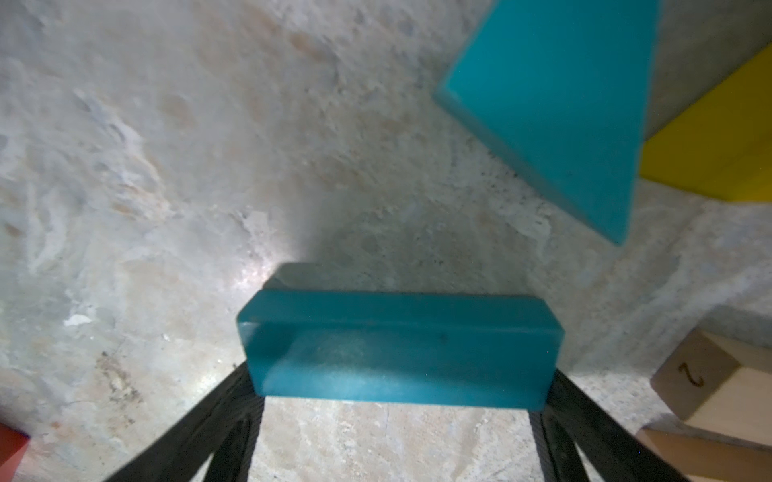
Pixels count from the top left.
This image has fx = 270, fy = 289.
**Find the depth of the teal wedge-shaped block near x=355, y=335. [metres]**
roughly 0.077 m

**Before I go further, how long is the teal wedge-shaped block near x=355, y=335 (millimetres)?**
roughly 89 mm

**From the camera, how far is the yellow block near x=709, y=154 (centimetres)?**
roughly 5.9 cm

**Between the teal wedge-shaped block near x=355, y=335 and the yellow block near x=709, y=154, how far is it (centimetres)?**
roughly 9.2 cm

